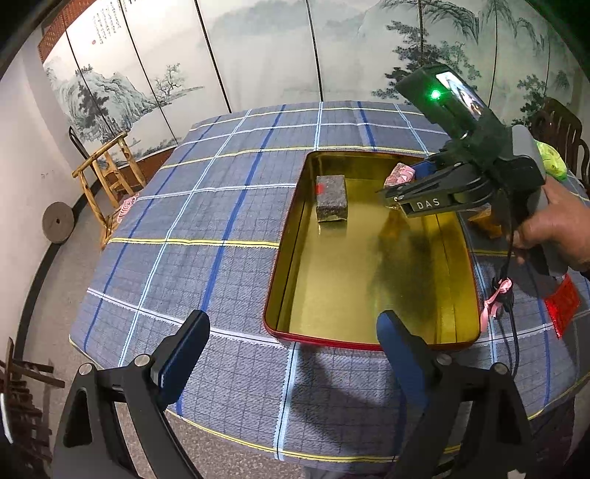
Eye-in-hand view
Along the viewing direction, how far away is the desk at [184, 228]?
308 millimeters

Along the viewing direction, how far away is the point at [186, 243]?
290 millimeters

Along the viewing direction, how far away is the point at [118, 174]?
907 millimeters

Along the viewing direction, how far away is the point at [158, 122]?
1118 millimeters

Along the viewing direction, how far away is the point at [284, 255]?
210 millimeters

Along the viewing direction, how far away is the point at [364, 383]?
164 millimeters

